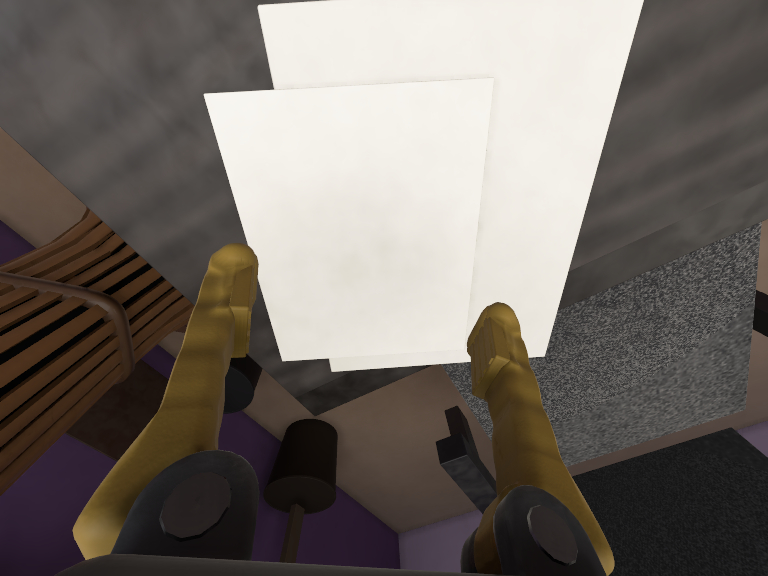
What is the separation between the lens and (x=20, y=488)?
752 millimetres

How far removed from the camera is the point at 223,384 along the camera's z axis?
0.236 ft

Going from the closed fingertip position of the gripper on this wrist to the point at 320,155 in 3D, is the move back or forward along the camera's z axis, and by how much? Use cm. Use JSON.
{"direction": "forward", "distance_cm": 6.2}

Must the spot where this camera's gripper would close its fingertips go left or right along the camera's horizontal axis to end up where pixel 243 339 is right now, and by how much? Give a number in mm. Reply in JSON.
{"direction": "left", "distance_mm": 41}

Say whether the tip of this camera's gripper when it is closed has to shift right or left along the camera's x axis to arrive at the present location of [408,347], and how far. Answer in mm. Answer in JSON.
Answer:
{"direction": "right", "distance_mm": 29}

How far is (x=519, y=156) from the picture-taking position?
0.205 metres

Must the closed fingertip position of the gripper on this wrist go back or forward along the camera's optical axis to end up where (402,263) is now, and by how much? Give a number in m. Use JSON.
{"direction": "forward", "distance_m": 0.104}

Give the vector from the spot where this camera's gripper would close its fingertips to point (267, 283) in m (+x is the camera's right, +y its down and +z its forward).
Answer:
(-0.092, -0.009, 0.108)

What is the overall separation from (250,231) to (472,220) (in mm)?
170

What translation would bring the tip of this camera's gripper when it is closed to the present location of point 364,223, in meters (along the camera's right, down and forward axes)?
(-0.010, -0.055, 0.086)

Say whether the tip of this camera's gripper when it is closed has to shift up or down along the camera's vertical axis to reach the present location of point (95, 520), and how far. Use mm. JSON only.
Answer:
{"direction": "down", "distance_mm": 29}

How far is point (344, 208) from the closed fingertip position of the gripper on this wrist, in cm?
10.5

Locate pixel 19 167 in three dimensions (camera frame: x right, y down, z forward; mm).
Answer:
(-1119, -370, 894)

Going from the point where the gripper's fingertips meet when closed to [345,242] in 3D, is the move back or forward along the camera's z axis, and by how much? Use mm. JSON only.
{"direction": "forward", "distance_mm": 93}

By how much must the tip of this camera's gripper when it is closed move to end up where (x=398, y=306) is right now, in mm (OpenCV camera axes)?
(18, 11, 124)

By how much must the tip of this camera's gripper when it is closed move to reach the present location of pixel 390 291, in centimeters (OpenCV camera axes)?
(1.1, -0.3, 11.6)

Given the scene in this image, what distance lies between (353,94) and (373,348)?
206 millimetres

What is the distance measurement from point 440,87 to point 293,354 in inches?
9.72

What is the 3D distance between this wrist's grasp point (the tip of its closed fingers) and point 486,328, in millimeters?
52

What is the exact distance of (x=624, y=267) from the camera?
255 millimetres
